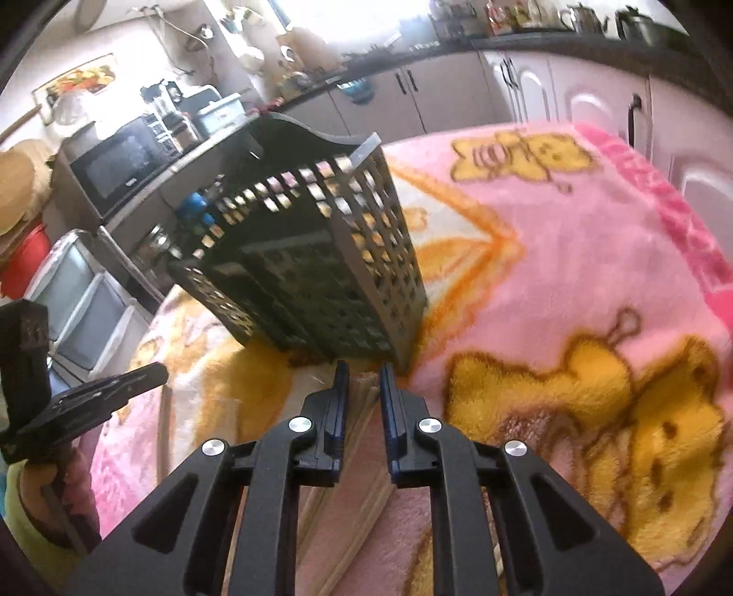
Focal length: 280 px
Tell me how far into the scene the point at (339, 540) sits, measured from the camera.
11.5 centimetres.
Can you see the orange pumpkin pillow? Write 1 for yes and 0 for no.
0
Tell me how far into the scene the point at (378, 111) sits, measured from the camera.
125.6 centimetres.
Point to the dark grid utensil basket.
(320, 256)
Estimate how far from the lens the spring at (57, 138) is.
I don't see a spring.
